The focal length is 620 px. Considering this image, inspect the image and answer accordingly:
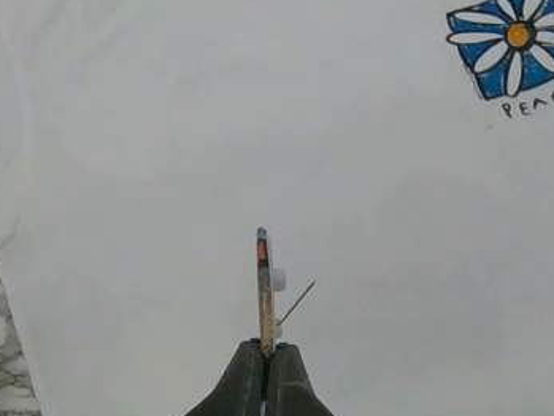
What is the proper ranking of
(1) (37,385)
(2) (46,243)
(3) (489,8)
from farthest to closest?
(3) (489,8) → (2) (46,243) → (1) (37,385)

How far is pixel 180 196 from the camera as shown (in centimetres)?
37.3

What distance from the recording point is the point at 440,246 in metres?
0.357

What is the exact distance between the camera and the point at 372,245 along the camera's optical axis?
0.358m

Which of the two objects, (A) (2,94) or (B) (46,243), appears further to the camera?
(A) (2,94)

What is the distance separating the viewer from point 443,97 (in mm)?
394

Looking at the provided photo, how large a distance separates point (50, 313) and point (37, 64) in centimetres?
16.5

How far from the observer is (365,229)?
36.2 centimetres

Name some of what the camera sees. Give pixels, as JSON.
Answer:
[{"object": "brooch", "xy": [262, 291]}]

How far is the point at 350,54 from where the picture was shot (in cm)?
40.7

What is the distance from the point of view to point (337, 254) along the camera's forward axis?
35.7 cm

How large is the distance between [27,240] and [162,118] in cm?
10.8

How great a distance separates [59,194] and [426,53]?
0.244 m

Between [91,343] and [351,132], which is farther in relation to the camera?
[351,132]

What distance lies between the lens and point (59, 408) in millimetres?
327

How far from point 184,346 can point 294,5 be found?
0.763 feet

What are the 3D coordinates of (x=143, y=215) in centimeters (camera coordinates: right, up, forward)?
(-7.8, -0.5, 36.9)

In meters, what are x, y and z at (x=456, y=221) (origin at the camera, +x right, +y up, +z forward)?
(0.105, -0.008, 0.362)
